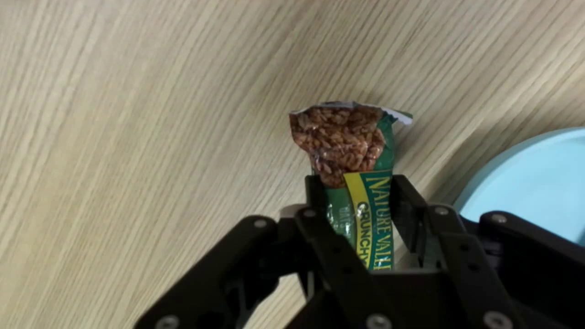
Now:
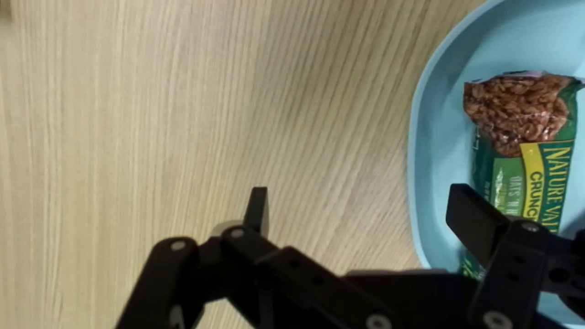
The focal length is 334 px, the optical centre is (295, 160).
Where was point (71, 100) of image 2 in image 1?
[85, 103]
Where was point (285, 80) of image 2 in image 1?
hidden
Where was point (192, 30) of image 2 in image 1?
[279, 74]
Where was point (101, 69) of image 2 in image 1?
[144, 81]
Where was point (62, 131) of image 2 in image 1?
[57, 135]
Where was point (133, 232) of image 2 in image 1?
[117, 267]
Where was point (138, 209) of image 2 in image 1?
[135, 243]
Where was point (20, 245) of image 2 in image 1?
out of view
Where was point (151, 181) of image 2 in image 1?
[164, 217]
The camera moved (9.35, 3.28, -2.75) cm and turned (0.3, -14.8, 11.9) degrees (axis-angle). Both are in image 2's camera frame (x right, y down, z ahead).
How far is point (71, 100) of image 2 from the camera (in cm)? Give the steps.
In image 1: (85, 103)
Lens distortion: small
With the camera's turn undone = (85, 103) rotated by (-0.3, 14.8, -11.9) degrees = (184, 142)
Disparity in x = 184 − 71 = 113 px
Pixels from centre = 184 − 295 = -111 px
Depth = (focal length × move right − pixels from centre × move ahead) ÷ disparity = (334 × 9.35 − (-111) × (-2.75)) ÷ 113 = (3122.9 − 305.25) ÷ 113 = 2817.65 ÷ 113 = 24.9 cm
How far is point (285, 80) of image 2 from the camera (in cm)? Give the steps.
In image 1: hidden, so can't triangulate
Depth ≈ 20.7 cm
